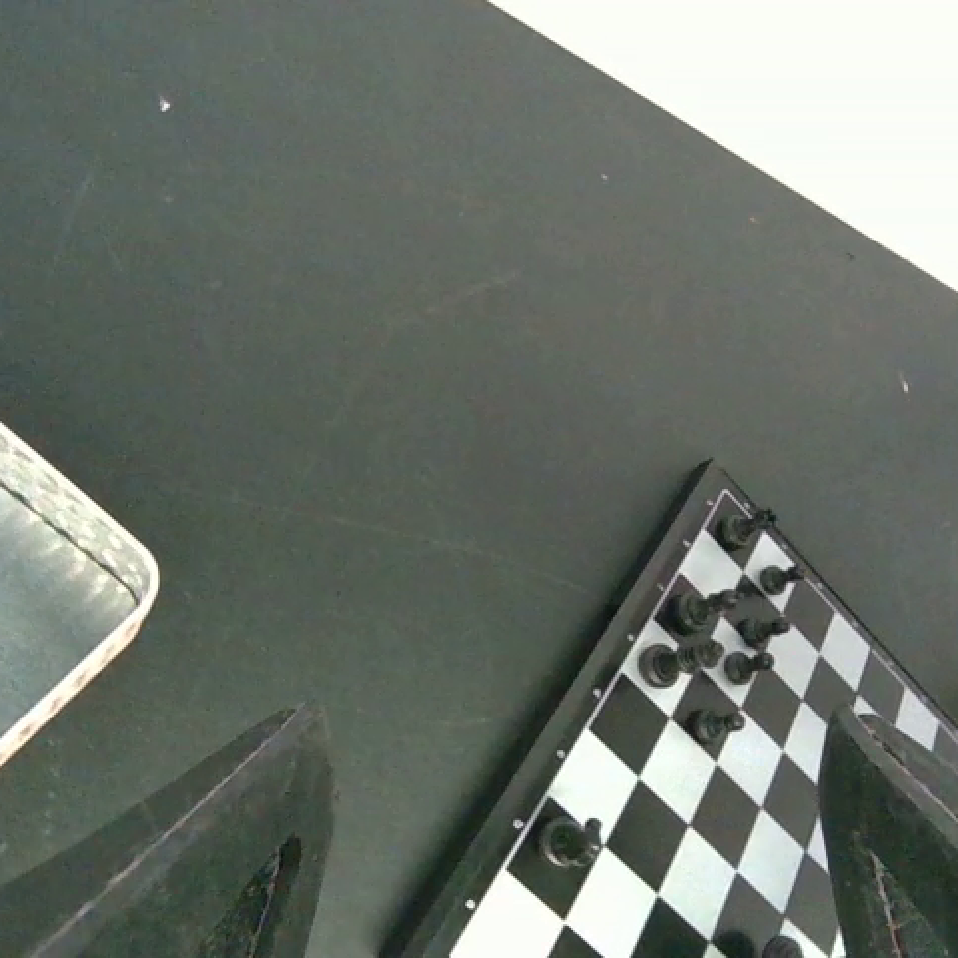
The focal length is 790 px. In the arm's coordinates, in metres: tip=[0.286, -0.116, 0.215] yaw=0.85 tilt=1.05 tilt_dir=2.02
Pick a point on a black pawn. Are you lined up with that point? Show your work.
Black pawn: at (739, 667)
Spot straight below the gripper: (217, 831)
Gap right in the picture ≈ 0.209 m
Gap up in the picture ≈ 0.080 m
Picture right, in the arm's axes = (cos(yaw), sin(yaw)) = (cos(0.85), sin(0.85)) = (0.660, 0.751)
Picture up, in the arm's axes = (-sin(yaw), cos(yaw)) = (-0.751, 0.660)
Move = gap right * picture right + gap up * picture up = 0.209 * (0.660, 0.751) + 0.080 * (-0.751, 0.660) = (0.078, 0.210) m
Target = tip + move = (0.286, -0.116) + (0.078, 0.210) = (0.364, 0.094) m
Distance to move = sqrt(0.078^2 + 0.210^2) = 0.224 m
Lined up (within 0.02 m)? 0.224 >= 0.02, so no
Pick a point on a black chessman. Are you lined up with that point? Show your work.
Black chessman: at (659, 663)
Spot straight below the gripper: (217, 831)
Gap right in the picture ≈ 0.161 m
Gap up in the picture ≈ 0.074 m
Picture right, in the arm's axes = (cos(yaw), sin(yaw)) = (cos(0.85), sin(0.85)) = (0.660, 0.751)
Picture up, in the arm's axes = (-sin(yaw), cos(yaw)) = (-0.751, 0.660)
Move = gap right * picture right + gap up * picture up = 0.161 * (0.660, 0.751) + 0.074 * (-0.751, 0.660) = (0.051, 0.170) m
Target = tip + move = (0.286, -0.116) + (0.051, 0.170) = (0.337, 0.054) m
Distance to move = sqrt(0.051^2 + 0.170^2) = 0.177 m
Lined up (within 0.02 m)? 0.177 >= 0.02, so no
